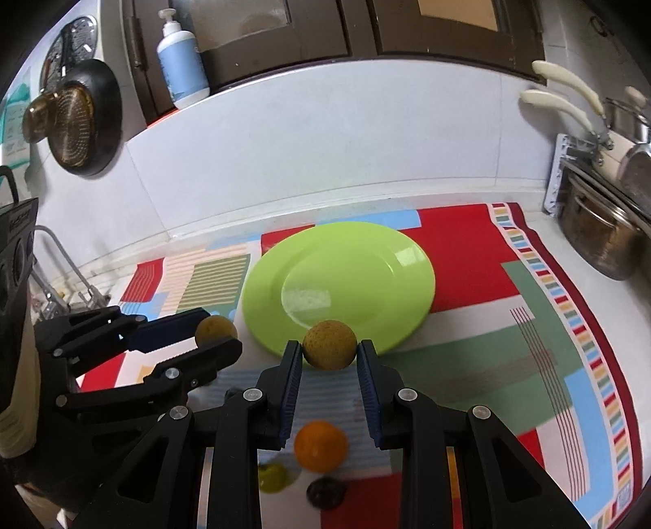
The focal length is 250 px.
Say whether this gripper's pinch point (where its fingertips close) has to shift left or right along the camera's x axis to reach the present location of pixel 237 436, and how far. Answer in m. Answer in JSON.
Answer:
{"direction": "left", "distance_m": 0.026}

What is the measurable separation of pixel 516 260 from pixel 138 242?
2.120 feet

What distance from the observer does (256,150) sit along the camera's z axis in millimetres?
302

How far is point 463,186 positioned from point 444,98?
145 mm

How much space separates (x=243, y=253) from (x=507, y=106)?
47.6cm

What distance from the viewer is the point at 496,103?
9.37 inches

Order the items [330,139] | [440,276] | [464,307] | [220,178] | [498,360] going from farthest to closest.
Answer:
[220,178], [330,139], [440,276], [464,307], [498,360]

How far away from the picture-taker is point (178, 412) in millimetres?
62

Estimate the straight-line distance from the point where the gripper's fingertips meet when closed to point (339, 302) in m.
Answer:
0.140

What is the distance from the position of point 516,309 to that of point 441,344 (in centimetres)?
10.4

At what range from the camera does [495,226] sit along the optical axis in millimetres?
319

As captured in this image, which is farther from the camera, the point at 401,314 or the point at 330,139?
the point at 330,139

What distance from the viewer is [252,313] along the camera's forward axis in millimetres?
261

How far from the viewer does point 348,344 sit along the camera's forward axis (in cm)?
11.6

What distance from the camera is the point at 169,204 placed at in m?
0.345

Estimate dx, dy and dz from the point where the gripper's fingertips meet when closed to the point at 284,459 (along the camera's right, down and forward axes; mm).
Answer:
(-37, 108, 33)

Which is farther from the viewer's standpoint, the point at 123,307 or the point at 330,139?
the point at 123,307

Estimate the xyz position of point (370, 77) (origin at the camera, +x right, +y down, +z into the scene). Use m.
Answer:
(0.052, -0.253, 0.236)

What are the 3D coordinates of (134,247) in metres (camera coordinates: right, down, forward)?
(-0.397, -0.066, 0.394)

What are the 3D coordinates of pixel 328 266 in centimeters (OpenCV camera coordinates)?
(-0.1, -1.6, 31.1)

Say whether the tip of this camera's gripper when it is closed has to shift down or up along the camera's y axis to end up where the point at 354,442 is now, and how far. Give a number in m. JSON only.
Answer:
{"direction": "down", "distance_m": 0.091}

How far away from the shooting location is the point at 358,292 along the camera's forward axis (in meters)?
0.274

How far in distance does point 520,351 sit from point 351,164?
312 millimetres

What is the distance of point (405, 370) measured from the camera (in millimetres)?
204

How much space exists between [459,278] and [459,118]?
23.0 cm

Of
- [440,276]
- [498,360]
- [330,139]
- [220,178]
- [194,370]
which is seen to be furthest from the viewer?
[220,178]

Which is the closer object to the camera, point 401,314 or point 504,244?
point 401,314
